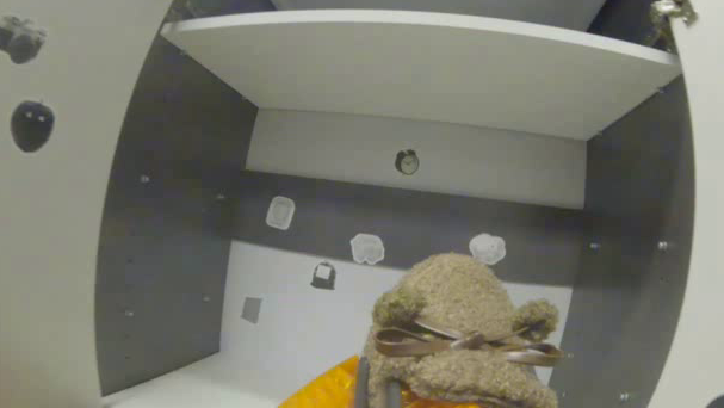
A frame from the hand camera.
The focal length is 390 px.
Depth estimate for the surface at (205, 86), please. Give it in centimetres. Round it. 43 centimetres
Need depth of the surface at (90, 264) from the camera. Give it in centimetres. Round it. 27 centimetres
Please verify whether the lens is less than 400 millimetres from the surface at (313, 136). No
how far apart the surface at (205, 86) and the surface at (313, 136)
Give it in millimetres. 187 millimetres
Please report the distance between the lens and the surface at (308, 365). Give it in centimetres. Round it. 52 centimetres
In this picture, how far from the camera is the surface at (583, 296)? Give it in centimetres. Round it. 41 centimetres
